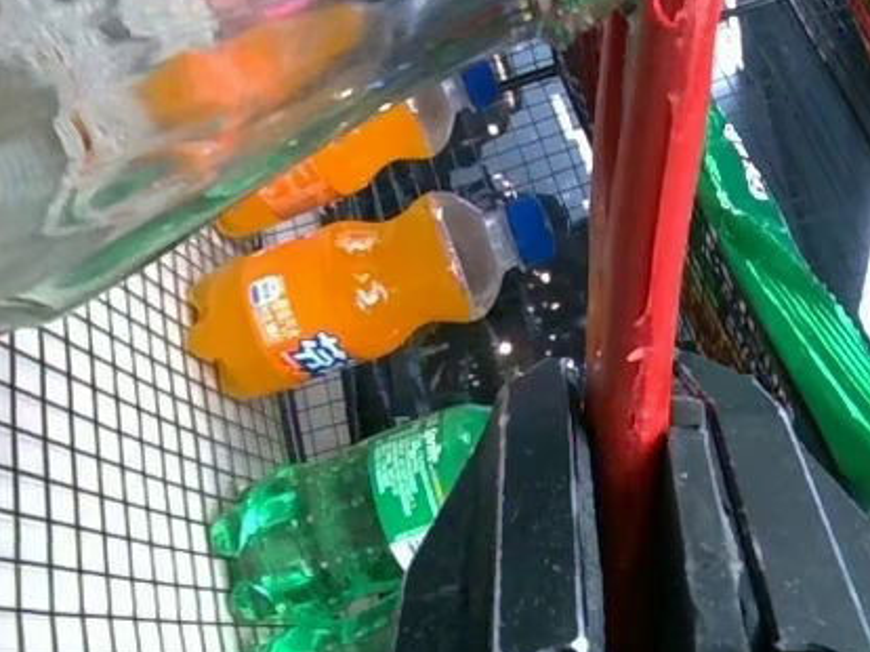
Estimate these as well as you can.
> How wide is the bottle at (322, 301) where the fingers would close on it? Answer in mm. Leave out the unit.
58
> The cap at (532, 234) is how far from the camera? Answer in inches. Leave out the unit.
14.2
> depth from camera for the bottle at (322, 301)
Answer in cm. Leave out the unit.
34.6
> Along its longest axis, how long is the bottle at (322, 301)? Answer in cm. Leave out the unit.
16.5
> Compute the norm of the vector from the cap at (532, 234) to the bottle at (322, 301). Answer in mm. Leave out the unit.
93
